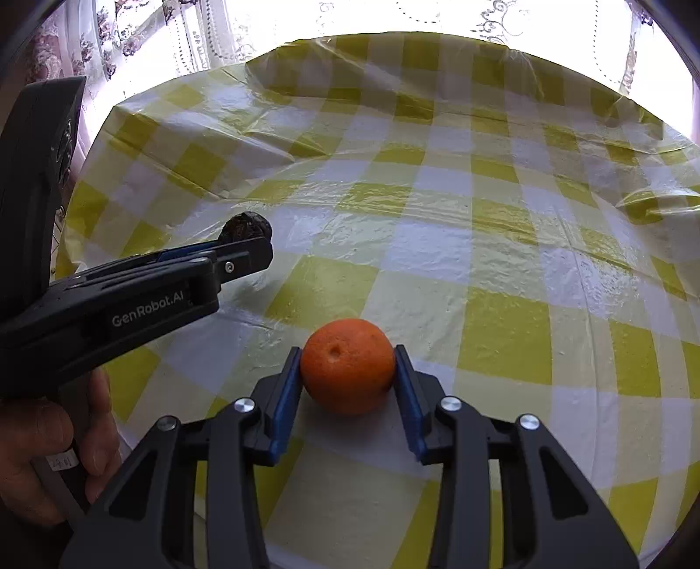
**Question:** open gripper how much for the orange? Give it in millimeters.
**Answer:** My estimate is 38 mm.

